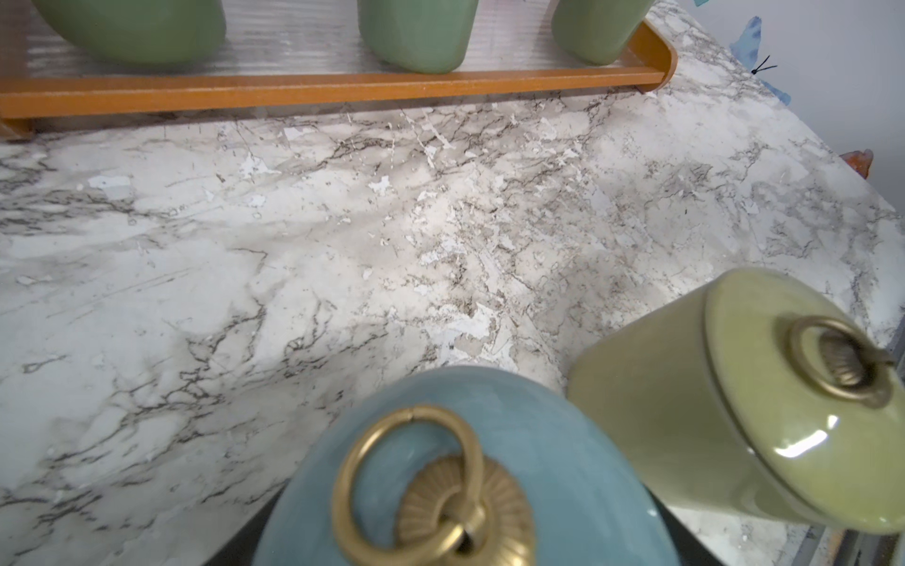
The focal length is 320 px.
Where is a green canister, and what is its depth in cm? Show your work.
Position in the image: (416, 34)
Opposite edges: (362, 36), (469, 36)
Size in pixels = 469 − 362 = 107 px
True size ≈ 7.0 cm
Distance = focal length × true size ÷ size in pixels = 320 × 7.0 ÷ 107 = 20.9 cm
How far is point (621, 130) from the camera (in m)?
0.301
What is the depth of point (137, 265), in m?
0.137
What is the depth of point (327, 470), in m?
0.061
